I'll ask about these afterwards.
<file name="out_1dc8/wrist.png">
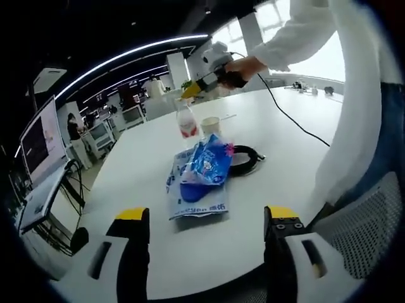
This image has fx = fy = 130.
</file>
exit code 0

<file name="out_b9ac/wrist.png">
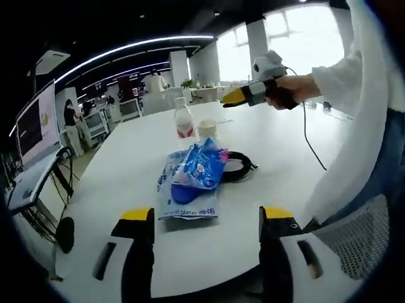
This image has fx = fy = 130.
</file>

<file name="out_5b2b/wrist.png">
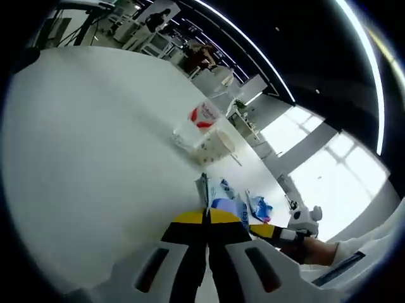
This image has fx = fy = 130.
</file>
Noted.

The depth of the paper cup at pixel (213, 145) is 28.1 cm.
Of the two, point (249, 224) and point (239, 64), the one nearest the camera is point (249, 224).
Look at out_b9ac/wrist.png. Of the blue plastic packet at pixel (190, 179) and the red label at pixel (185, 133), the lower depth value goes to the blue plastic packet.
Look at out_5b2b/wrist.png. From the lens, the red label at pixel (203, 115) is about 25.0 cm away.
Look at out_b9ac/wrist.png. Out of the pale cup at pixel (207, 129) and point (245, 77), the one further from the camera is point (245, 77).
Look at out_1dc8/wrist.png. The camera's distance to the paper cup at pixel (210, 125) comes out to 38.7 cm.
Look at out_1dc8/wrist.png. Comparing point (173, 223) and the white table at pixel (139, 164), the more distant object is the white table at pixel (139, 164).
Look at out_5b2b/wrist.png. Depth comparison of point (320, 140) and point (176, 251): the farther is point (320, 140).
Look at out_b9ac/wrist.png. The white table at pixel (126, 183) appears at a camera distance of 31.3 cm.
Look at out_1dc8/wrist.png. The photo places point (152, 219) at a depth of 23.2 cm.
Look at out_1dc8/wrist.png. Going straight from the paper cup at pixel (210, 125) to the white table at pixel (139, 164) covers 29.0 cm.
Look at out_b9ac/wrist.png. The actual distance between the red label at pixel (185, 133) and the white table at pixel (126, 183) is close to 22.0 cm.
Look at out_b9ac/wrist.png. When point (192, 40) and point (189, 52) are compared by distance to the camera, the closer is point (192, 40).
